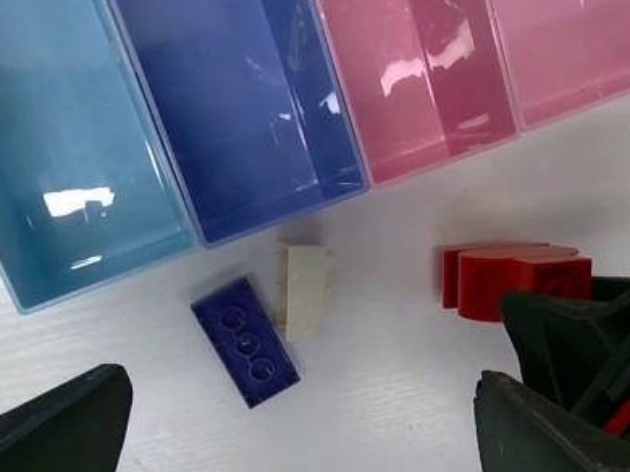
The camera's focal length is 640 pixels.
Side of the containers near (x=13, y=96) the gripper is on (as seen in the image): right
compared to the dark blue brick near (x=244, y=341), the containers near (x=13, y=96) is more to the left in this shot.
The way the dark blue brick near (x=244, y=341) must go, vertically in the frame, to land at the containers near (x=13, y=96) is up.
